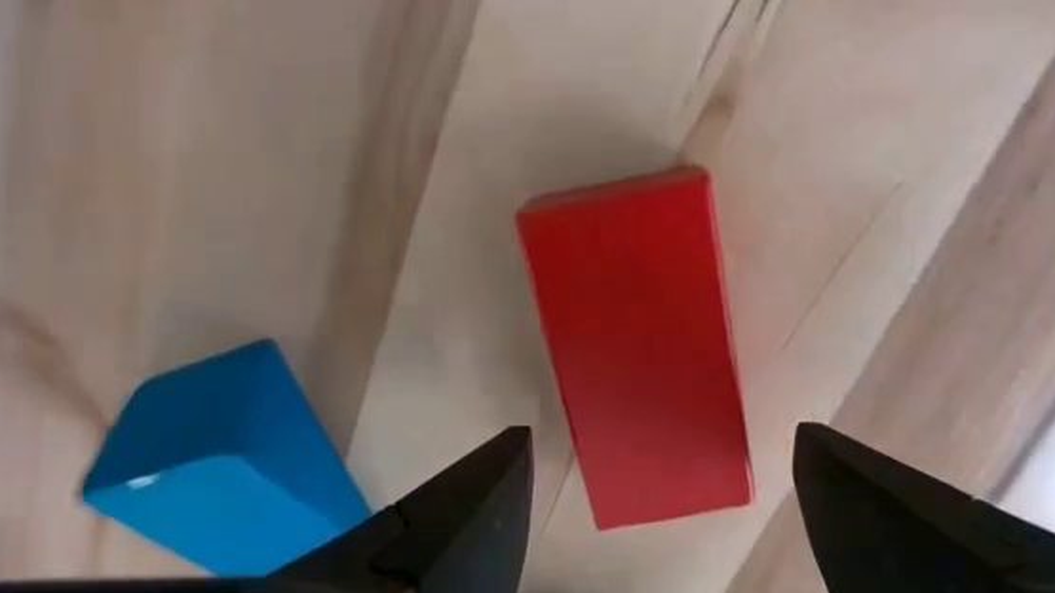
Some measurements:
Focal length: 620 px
Test: the red bar width greater than 1 cm? Yep
Say how far the blue block located at (217, 453) is from the red bar located at (637, 346). Answer in centimetres. ~7.0 cm
What's your best estimate of how long the red bar is? Answer in centimetres. ~6.1 cm
